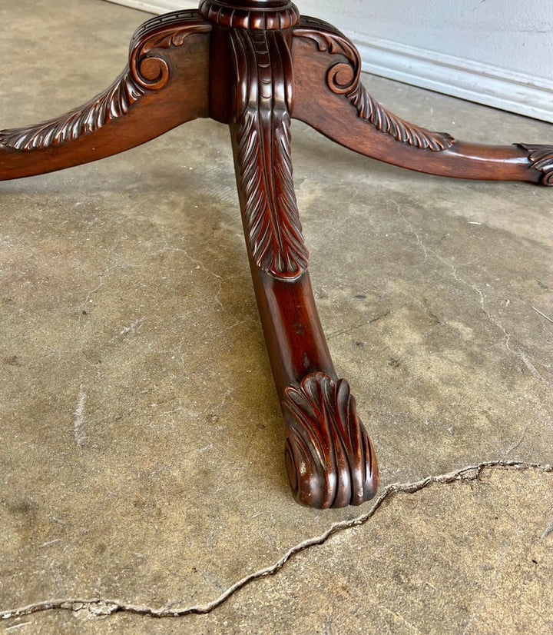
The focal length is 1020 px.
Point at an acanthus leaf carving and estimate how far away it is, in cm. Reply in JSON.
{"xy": [268, 154], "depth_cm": 93.5}
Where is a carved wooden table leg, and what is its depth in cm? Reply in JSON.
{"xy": [284, 276], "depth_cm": 87.2}
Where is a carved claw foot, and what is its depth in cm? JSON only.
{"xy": [327, 444], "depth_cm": 75.4}
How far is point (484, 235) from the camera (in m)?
1.086
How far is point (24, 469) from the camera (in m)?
0.790
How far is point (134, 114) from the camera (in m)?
0.991
